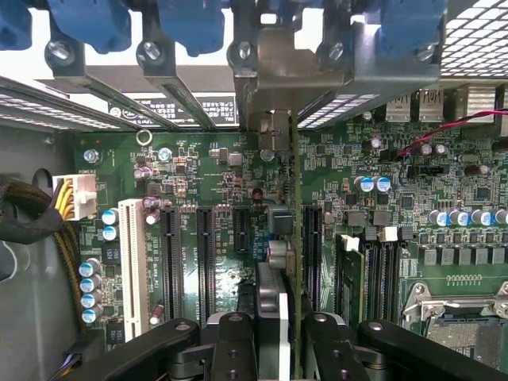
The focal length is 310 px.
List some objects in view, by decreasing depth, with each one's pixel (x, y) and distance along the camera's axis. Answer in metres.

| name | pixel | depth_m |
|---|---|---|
| black expansion slot | [339, 271] | 0.183 |
| black expansion slot | [205, 239] | 0.180 |
| black expansion slot | [240, 214] | 0.177 |
| black expansion slot | [170, 220] | 0.176 |
| blue capacitor | [363, 184] | 0.175 |
| blue capacitor | [90, 315] | 0.175 |
| blue capacitor | [382, 184] | 0.175 |
| black expansion slot | [313, 214] | 0.174 |
| blue capacitor | [91, 266] | 0.174 |
| green motherboard | [369, 236] | 0.167 |
| white PCI slot | [130, 211] | 0.167 |
| white power connector | [84, 198] | 0.159 |
| red wire | [443, 127] | 0.149 |
| black cable bundle | [48, 221] | 0.135 |
| blue plastic clip | [407, 26] | 0.060 |
| blue plastic clip | [198, 25] | 0.059 |
| blue plastic clip | [105, 25] | 0.058 |

